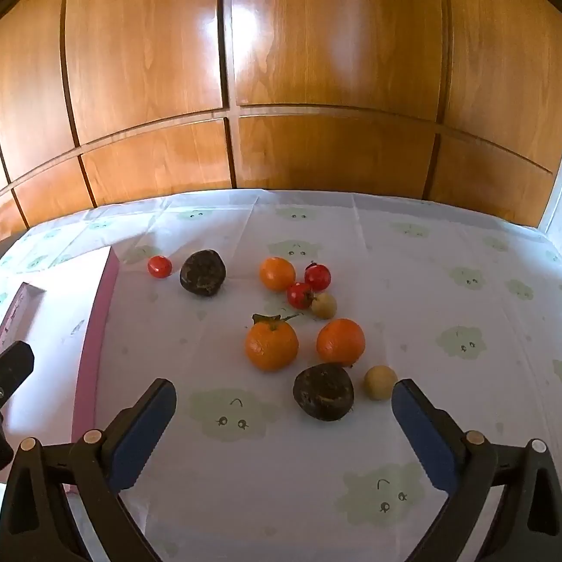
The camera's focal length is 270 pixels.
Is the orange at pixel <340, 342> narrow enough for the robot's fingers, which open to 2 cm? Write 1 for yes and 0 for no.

0

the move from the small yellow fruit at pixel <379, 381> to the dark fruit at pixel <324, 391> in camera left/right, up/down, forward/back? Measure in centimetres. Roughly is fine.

left 4, down 0 and back 1

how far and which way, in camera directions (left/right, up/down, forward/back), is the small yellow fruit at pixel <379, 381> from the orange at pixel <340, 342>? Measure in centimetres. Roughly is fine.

right 3, down 3 and back 1

